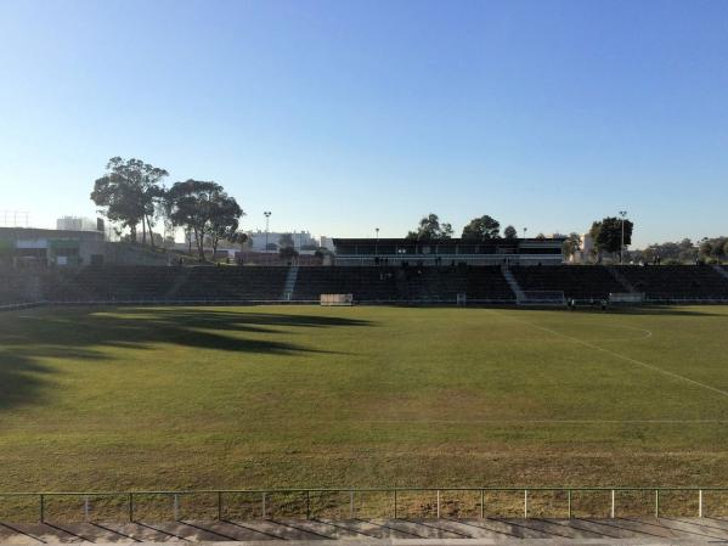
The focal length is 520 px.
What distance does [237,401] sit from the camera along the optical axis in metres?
19.2

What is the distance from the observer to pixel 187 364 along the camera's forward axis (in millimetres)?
26290

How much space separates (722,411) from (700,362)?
975 cm

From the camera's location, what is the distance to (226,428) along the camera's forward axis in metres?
16.2

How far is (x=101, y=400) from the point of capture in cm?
1924

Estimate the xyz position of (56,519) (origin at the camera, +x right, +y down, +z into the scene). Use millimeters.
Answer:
(-6303, 5061, 10678)

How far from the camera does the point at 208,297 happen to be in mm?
72336

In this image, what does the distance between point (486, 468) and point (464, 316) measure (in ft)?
129

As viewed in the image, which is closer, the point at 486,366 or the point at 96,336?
the point at 486,366

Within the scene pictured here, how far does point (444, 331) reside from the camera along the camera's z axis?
130 ft

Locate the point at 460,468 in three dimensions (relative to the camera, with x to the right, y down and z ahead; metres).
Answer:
(2.43, 4.95, 13.16)

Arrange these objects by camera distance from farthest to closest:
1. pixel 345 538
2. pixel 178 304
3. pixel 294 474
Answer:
pixel 178 304
pixel 294 474
pixel 345 538

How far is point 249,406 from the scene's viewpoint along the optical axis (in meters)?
18.6

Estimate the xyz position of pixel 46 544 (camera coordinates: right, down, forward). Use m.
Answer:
(-5.85, 5.00, 9.60)

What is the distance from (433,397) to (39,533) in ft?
43.7

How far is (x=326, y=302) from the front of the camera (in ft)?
222

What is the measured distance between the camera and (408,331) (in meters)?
39.5

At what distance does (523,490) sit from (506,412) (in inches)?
269

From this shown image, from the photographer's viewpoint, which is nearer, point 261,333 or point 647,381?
point 647,381

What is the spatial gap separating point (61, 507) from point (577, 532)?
10.6 m

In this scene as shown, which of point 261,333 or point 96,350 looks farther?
point 261,333

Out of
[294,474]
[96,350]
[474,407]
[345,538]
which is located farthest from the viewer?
[96,350]

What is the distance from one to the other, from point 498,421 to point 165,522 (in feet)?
34.7
